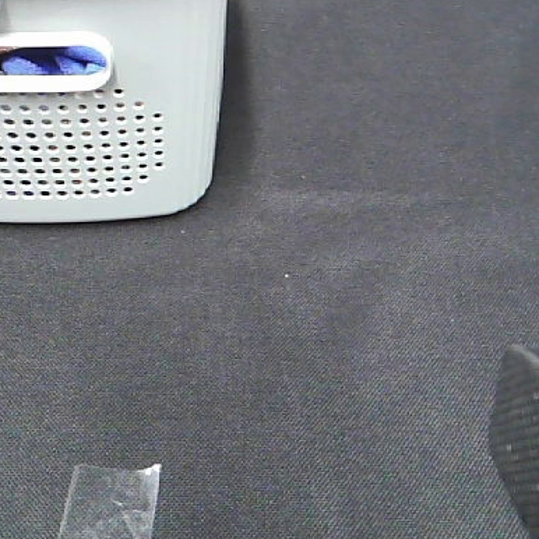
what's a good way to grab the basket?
hook a finger through the oval handle opening or grip the rim, and lift it gently so the contents don't spill.
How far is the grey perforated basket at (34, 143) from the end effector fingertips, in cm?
31.0
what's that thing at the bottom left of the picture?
it looks like a piece of clear tape or plastic film stuck on the dark fabric.
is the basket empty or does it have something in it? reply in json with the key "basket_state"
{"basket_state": "has something in it"}
